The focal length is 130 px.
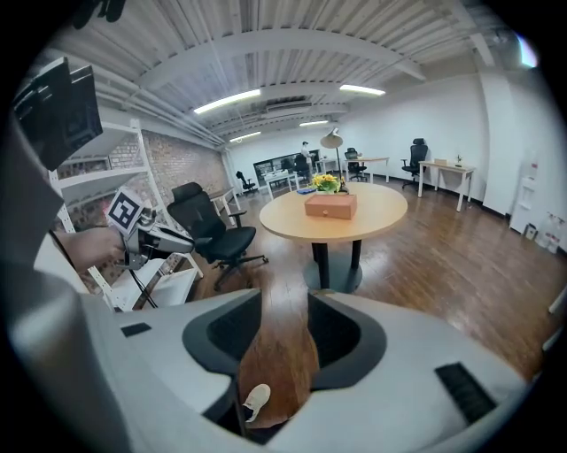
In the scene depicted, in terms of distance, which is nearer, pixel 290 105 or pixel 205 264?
pixel 205 264

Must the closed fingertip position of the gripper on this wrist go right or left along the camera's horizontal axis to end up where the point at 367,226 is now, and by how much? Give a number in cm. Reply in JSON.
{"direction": "right", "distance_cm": 33.5}

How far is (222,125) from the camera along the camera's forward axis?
11.419 feet

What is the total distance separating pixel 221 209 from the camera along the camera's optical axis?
4279mm

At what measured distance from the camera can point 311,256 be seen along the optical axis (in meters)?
1.450

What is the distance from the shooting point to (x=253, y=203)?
164.27 inches

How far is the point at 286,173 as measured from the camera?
2966 mm

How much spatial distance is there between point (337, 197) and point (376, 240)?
118.0cm

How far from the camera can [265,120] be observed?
12.872 feet

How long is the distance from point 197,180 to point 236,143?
2.965 m

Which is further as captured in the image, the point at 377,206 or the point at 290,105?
the point at 290,105

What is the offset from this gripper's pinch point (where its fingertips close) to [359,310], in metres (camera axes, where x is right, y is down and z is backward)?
(0.049, -0.004, 0.046)

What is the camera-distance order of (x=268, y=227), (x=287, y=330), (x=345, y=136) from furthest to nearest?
(x=345, y=136) > (x=287, y=330) > (x=268, y=227)

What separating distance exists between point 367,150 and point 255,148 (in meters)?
4.217

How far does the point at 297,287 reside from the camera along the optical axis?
111.8cm

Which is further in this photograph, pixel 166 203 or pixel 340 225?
pixel 166 203

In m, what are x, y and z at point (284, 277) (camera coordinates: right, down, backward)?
(0.013, 0.540, -1.262)

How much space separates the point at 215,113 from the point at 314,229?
4169mm

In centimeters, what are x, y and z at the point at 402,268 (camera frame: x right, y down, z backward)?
(109.7, 42.2, -95.0)

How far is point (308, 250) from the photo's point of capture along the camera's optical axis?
60.77 inches

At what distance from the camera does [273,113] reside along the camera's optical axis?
339.1cm

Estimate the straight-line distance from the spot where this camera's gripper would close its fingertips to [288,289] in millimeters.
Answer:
1150

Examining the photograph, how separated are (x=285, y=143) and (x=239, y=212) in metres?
4.859

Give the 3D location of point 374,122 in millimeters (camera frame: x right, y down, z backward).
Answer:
(2767, -3068, -3017)

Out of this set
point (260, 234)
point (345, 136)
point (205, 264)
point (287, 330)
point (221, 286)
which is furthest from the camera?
point (345, 136)

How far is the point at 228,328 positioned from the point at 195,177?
12.413 feet

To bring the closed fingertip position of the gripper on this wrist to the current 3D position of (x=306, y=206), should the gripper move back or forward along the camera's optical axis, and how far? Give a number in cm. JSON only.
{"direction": "forward", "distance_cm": 56.2}
